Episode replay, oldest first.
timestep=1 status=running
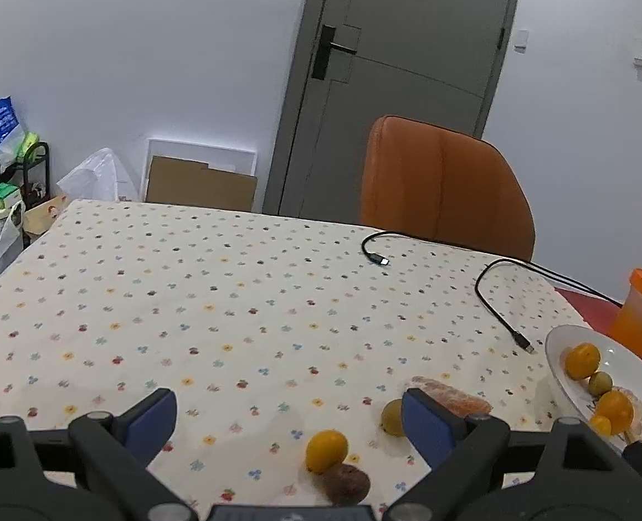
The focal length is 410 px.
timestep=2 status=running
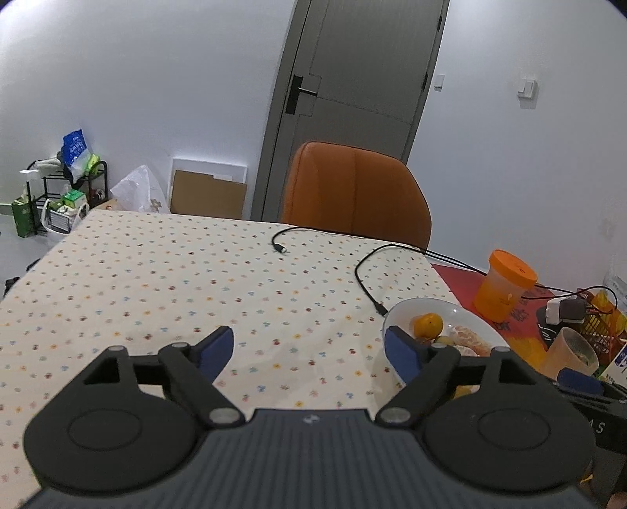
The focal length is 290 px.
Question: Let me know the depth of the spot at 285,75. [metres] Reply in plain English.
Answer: The depth is 1.36m.

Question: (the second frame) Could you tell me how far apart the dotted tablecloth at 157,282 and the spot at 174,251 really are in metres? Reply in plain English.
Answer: It comes to 0.08m.

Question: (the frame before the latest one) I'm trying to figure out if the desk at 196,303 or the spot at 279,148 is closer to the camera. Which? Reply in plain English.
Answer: The desk at 196,303 is closest.

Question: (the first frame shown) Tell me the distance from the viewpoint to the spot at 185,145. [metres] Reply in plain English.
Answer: Roughly 1.58m from the viewpoint.

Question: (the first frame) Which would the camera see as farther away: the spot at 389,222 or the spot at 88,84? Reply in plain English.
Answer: That would be the spot at 88,84.

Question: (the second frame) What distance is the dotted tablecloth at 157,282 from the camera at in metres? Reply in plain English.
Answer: That's 0.34m.

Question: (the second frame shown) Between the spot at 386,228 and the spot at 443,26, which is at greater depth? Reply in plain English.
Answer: The spot at 443,26 is more distant.

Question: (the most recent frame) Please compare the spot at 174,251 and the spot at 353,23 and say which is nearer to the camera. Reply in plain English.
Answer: The spot at 174,251, it seems.

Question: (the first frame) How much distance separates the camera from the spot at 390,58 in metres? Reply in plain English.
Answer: The depth is 1.54m.

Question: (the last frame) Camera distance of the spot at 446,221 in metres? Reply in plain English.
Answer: Maybe 1.29m.

